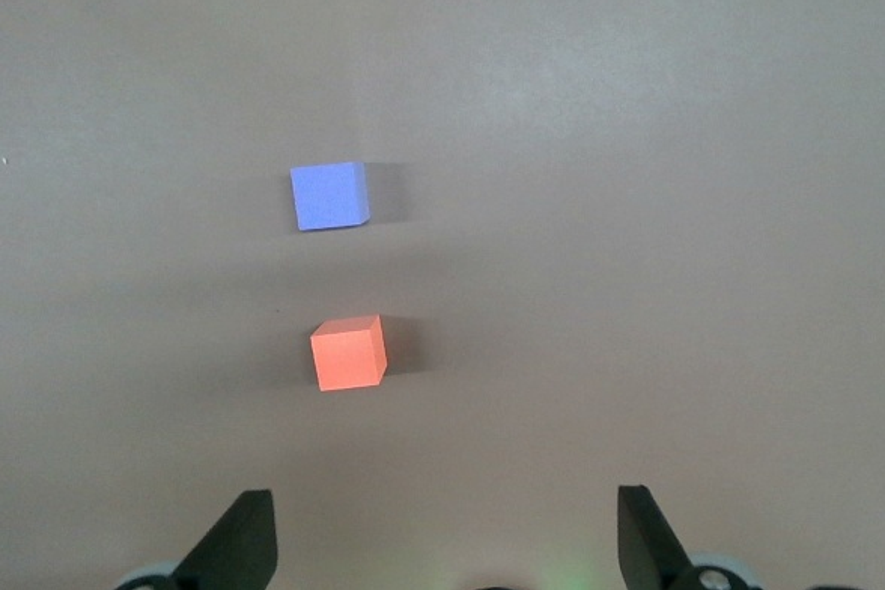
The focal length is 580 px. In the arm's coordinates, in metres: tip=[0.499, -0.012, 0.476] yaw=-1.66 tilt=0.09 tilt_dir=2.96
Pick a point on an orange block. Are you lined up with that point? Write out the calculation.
Orange block: at (346, 354)
Spot straight below the gripper: (474, 251)
Error right in the picture ≈ -0.129 m
Error up in the picture ≈ -0.096 m
Picture right, in the arm's axes = (cos(yaw), sin(yaw)) = (cos(-1.66), sin(-1.66)) = (-0.089, -0.996)
Picture up, in the arm's axes = (-sin(yaw), cos(yaw)) = (0.996, -0.089)
Move = error right * picture right + error up * picture up = -0.129 * (-0.089, -0.996) + (-0.096) * (0.996, -0.089) = (-0.084, 0.137) m
Goal = tip + move = (0.499, -0.012) + (-0.084, 0.137) = (0.415, 0.125) m
Distance to move = sqrt((-0.084)^2 + 0.137^2) = 0.161 m
Lined up (within 0.02 m)? 0.161 >= 0.02, so no
